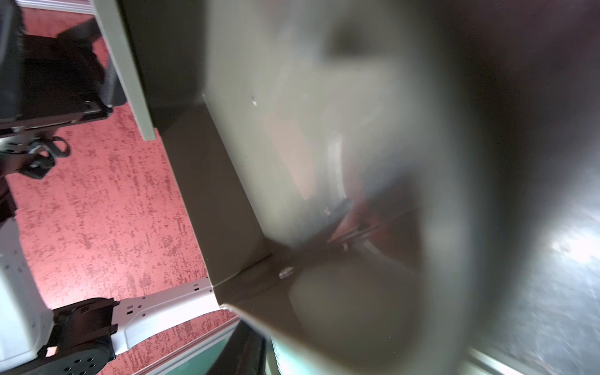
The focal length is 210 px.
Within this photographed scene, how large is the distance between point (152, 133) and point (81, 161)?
25.09 inches

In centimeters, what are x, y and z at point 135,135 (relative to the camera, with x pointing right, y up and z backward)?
(-50.4, 14.0, -66.0)

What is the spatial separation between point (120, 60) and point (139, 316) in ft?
1.315

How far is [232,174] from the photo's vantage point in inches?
7.65

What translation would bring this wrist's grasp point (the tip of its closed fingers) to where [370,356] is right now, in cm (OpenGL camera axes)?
(2.0, 0.5, 3.6)

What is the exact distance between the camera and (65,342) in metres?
0.305

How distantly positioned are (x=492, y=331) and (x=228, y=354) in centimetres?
23.1

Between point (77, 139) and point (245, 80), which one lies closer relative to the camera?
point (245, 80)

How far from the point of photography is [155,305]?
1.226 ft

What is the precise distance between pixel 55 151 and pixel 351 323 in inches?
13.48

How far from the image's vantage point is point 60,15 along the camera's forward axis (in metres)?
0.588

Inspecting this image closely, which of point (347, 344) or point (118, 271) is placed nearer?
point (347, 344)

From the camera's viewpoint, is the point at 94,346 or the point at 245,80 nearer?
the point at 245,80

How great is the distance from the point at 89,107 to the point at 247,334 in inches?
10.05

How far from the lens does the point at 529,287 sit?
153 millimetres

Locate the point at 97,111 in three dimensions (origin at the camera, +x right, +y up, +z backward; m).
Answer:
(-0.204, 0.068, -0.215)

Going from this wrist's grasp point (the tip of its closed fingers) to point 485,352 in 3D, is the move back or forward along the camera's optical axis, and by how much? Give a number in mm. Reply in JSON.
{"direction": "forward", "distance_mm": 92}

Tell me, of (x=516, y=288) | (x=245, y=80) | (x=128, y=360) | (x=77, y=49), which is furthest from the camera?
(x=128, y=360)

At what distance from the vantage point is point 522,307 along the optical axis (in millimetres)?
160

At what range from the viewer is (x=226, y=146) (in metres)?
0.198

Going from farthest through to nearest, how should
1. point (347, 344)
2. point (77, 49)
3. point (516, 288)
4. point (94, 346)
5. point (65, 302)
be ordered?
point (65, 302) → point (94, 346) → point (77, 49) → point (516, 288) → point (347, 344)

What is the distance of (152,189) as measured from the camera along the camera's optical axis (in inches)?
26.64

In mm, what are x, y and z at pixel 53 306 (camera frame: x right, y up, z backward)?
(-648, -306, -560)

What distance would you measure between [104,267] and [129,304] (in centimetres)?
36.6

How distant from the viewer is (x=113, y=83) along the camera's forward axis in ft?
0.655

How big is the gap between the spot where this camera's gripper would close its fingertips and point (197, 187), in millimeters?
130

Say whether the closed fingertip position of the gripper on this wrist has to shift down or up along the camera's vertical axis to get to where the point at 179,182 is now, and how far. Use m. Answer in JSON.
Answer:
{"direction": "up", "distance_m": 0.051}
